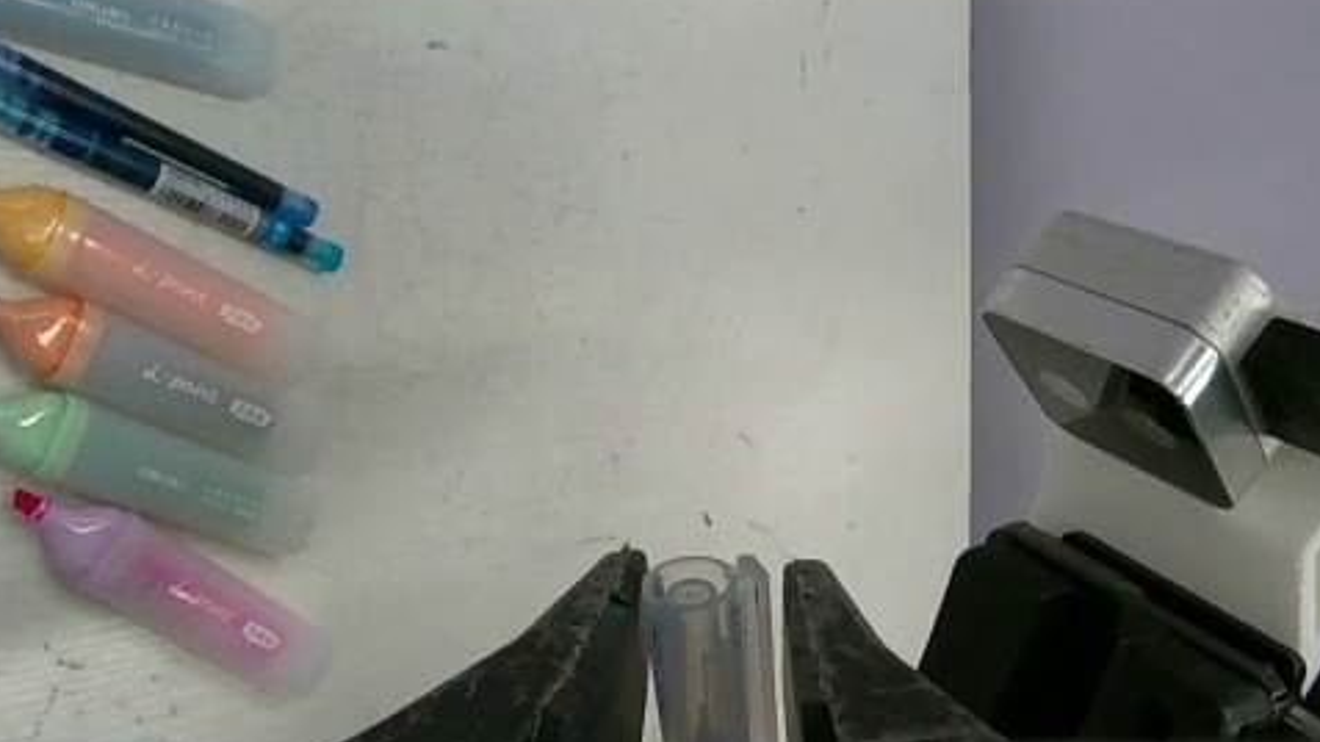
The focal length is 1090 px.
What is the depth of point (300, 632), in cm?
33.3
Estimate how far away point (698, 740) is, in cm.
13.5
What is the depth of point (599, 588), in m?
0.13
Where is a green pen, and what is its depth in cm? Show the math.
Position in the image: (51, 436)
Endpoints: (108, 501), (136, 420)
Apparent span = √((136 − 108)² + (501 − 420)²) = 86 px
True span ≈ 2.3 cm
Distance = focal length × true span ÷ apparent span = 1090 × 2.3 ÷ 86 = 29.2 cm
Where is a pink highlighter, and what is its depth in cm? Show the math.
Position in the image: (120, 560)
Endpoints: (12, 501), (323, 671)
Apparent span = √((323 − 12)² + (671 − 501)²) = 354 px
True span ≈ 10.2 cm
Distance = focal length × true span ÷ apparent span = 1090 × 10.2 ÷ 354 = 31.4 cm
